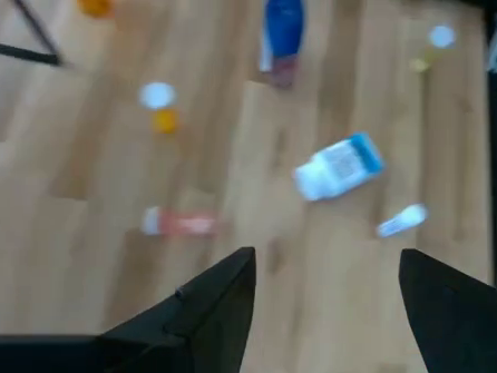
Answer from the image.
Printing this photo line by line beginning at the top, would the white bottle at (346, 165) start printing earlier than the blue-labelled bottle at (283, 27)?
no
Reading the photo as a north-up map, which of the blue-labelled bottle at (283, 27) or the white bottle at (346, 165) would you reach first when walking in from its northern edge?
the blue-labelled bottle
